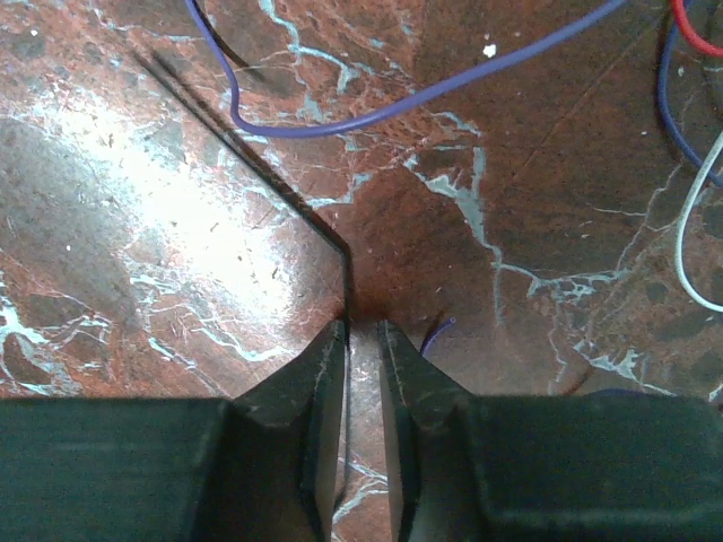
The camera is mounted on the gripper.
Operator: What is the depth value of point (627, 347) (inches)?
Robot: 6.1
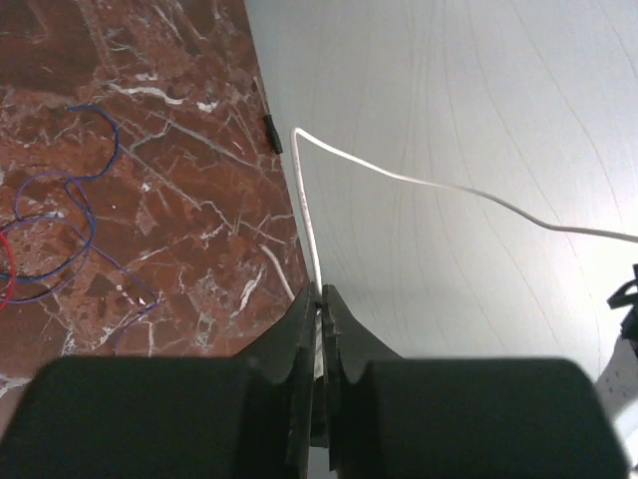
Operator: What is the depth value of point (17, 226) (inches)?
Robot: 12.4
